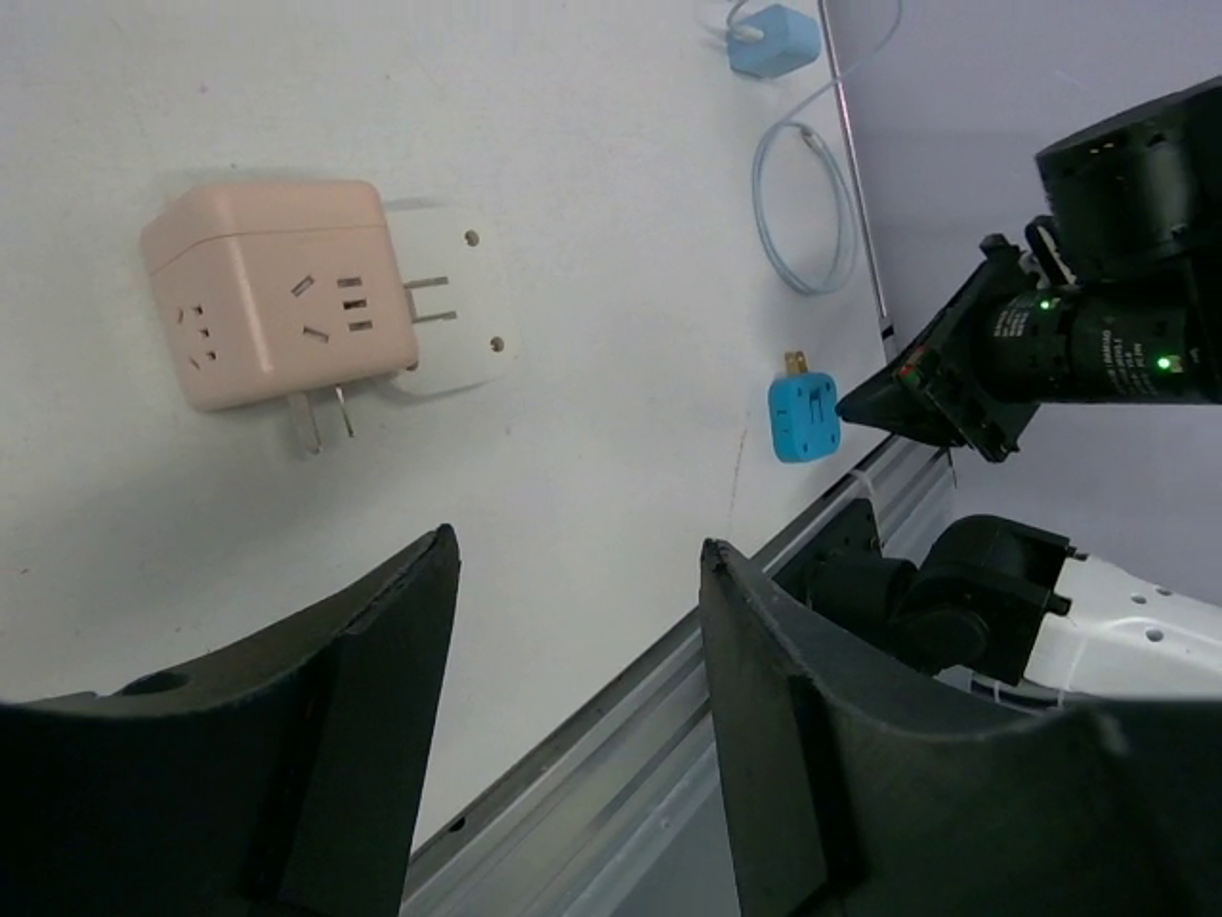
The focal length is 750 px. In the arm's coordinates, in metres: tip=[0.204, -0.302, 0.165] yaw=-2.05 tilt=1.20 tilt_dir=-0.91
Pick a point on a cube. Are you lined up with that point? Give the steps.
Cube: at (277, 287)
Spot straight below the gripper: (261, 550)
Error right in the image ≈ -0.026 m (measured parallel to the ground, though from here the point appears right of the landing spot)
Error up in the image ≈ 0.070 m
Image right, in the arm's axes = (cos(yaw), sin(yaw)) = (cos(-2.05), sin(-2.05)) = (-0.461, -0.887)
Image up, in the arm's axes = (-sin(yaw), cos(yaw)) = (0.887, -0.461)
Move = error right × image right + error up × image up = -0.026 × (-0.461, -0.887) + 0.070 × (0.887, -0.461) = (0.074, -0.009) m
New position = tip + move = (0.204, -0.302) + (0.074, -0.009) = (0.278, -0.311) m
Distance to move = √(0.074² + (-0.009)²) = 0.075 m
Lined up (within 0.02 m)? 0.075 ≥ 0.02, so no
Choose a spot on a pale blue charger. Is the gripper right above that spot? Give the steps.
Pale blue charger: at (774, 41)
Spot straight below the gripper: (261, 550)
Error right in the image ≈ 0.257 m
Error up in the image ≈ 0.307 m
Image right, in the arm's axes = (cos(yaw), sin(yaw)) = (cos(-2.05), sin(-2.05)) = (-0.461, -0.887)
Image up, in the arm's axes = (-sin(yaw), cos(yaw)) = (0.887, -0.461)
Move = error right × image right + error up × image up = 0.257 × (-0.461, -0.887) + 0.307 × (0.887, -0.461) = (0.154, -0.369) m
New position = tip + move = (0.204, -0.302) + (0.154, -0.369) = (0.358, -0.671) m
Distance to move = √(0.154² + (-0.369)²) = 0.400 m
Lined up (within 0.02 m)? 0.400 ≥ 0.02, so no
